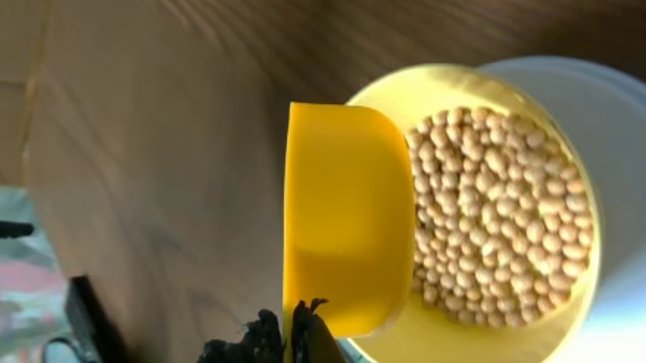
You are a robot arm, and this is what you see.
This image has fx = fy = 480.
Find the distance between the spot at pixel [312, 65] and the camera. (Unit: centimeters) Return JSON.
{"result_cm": 32.7}
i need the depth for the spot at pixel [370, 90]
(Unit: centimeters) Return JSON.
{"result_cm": 19.2}
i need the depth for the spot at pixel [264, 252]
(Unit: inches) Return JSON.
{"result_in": 14.4}
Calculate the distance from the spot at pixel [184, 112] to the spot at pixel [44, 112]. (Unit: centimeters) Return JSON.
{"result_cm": 44.5}
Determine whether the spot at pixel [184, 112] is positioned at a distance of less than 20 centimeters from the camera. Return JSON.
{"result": false}
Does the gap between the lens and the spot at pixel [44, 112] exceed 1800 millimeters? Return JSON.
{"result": false}
